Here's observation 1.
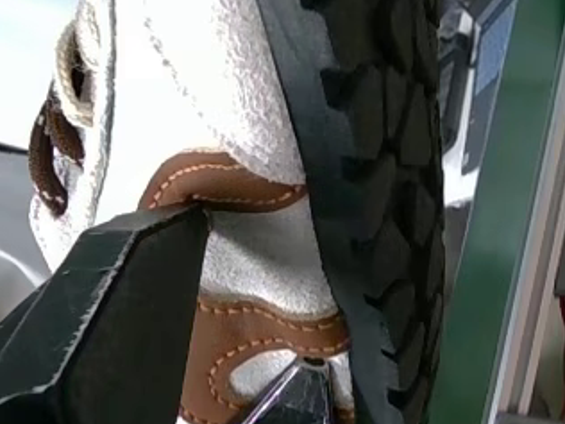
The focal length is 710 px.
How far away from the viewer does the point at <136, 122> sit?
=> 11.2 cm
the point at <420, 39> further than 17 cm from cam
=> no
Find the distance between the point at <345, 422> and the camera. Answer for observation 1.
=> 12.2 cm
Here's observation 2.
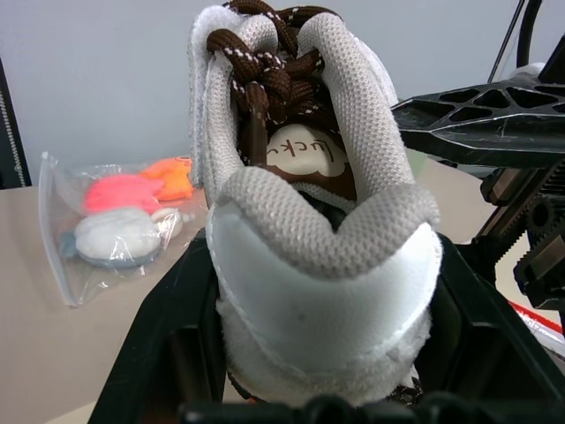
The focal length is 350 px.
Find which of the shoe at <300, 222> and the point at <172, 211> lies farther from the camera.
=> the point at <172, 211>
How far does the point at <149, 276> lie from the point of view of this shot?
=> 37.2 cm
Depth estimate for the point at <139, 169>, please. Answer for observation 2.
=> 50.8 cm
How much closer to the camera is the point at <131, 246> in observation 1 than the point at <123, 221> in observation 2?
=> 29.2 cm
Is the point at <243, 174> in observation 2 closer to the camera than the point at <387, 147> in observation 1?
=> yes
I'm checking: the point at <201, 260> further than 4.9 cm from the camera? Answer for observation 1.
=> yes
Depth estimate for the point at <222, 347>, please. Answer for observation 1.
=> 12.2 cm
